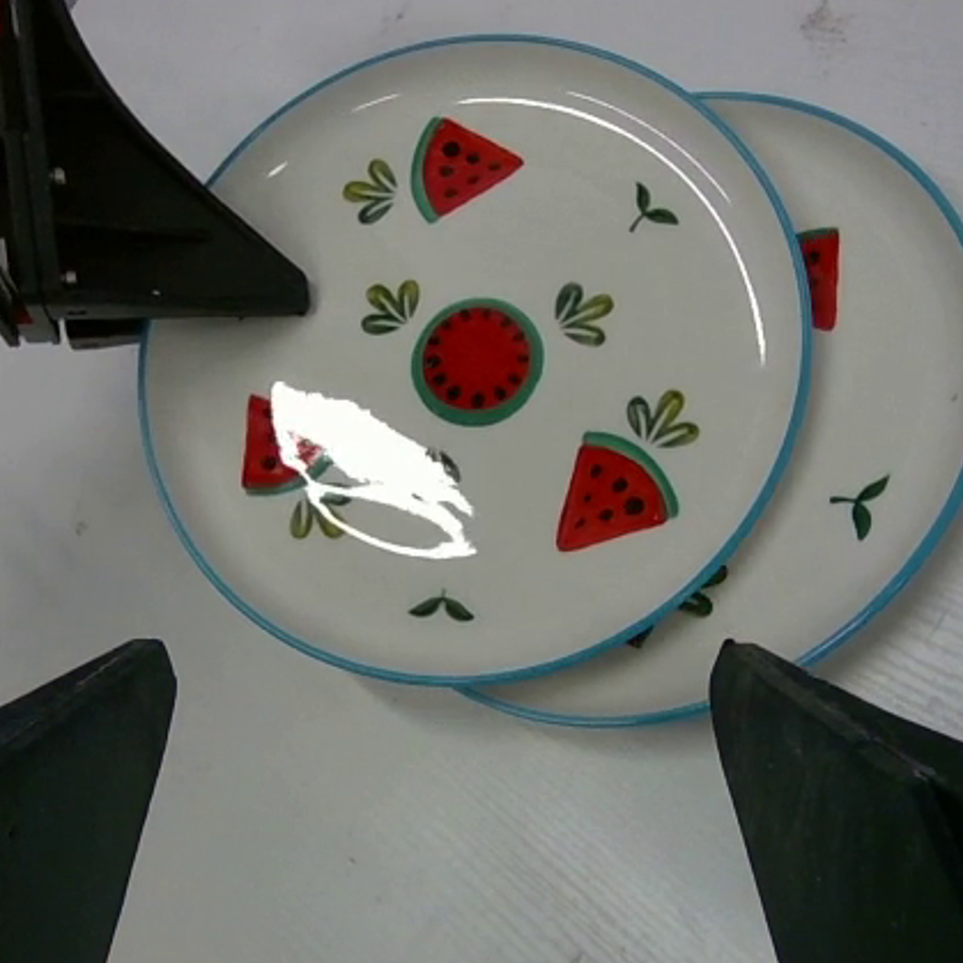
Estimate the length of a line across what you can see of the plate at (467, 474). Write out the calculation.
Physical size ≈ 20.2 cm
Edges: (347, 667), (616, 57)
Apparent size = √((616 - 347)² + (667 - 57)²) = 667 px
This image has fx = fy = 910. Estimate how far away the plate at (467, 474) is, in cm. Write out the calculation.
Distance = focal length · physical size / apparent size = 910 · 20.2 / 667 = 27.6 cm
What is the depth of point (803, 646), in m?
0.237
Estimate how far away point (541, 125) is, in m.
0.286
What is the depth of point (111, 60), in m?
0.523
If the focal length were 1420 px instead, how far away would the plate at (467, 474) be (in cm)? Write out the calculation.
Distance = focal length · physical size / apparent size = 1420 · 20.2 / 667 = 43.0 cm
